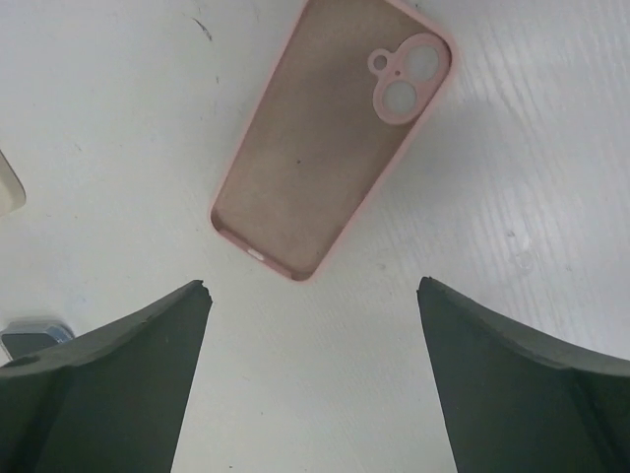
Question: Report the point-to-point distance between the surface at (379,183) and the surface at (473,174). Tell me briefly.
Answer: Estimated: 4.7 cm.

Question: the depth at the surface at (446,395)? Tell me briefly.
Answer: Somewhere near 11.9 cm.

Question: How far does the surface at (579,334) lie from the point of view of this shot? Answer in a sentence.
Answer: The camera is 21.2 cm from the surface at (579,334).

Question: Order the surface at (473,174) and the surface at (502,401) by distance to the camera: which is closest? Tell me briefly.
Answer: The surface at (502,401).

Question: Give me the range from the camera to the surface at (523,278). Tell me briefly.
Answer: Roughly 20.7 cm from the viewpoint.

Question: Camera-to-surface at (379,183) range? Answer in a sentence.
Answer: The surface at (379,183) sits about 20.2 cm away.

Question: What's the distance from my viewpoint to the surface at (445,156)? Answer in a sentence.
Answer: The camera is 19.2 cm from the surface at (445,156).

